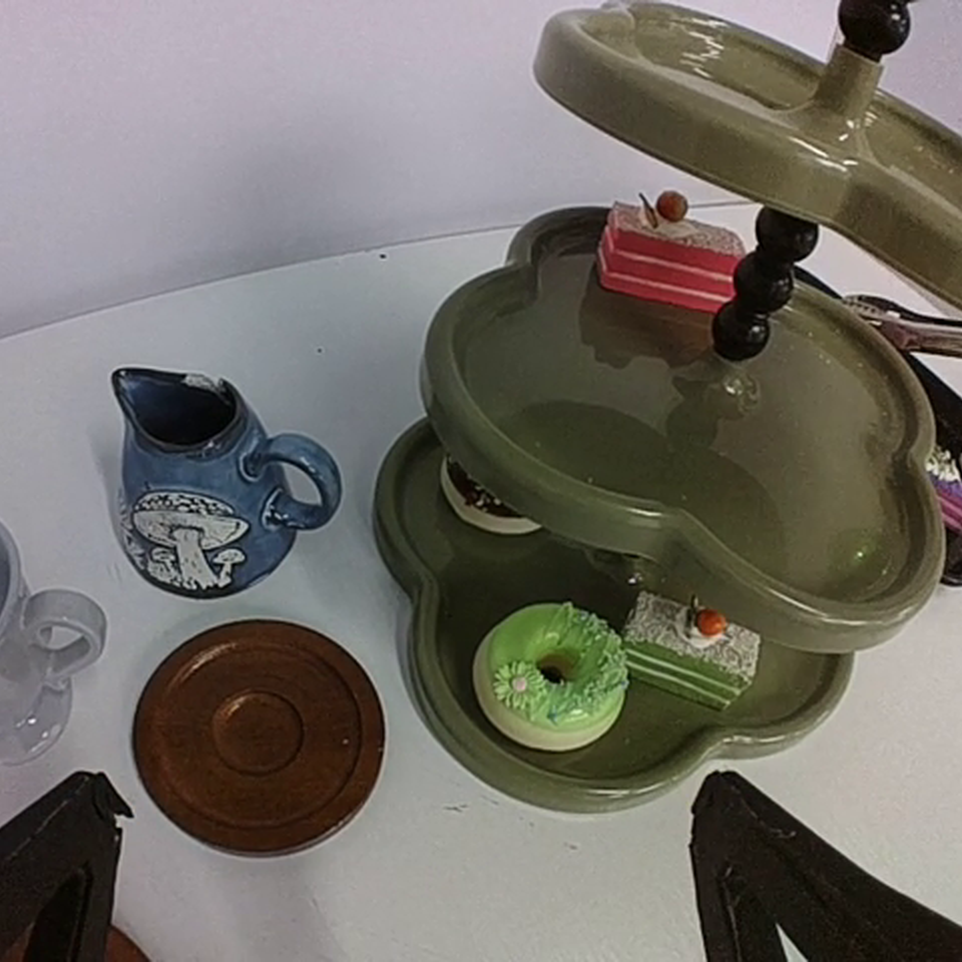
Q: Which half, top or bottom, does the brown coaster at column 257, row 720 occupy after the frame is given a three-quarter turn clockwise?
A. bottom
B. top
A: A
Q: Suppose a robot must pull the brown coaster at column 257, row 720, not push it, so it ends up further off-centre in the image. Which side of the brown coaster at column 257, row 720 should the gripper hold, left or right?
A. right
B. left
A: B
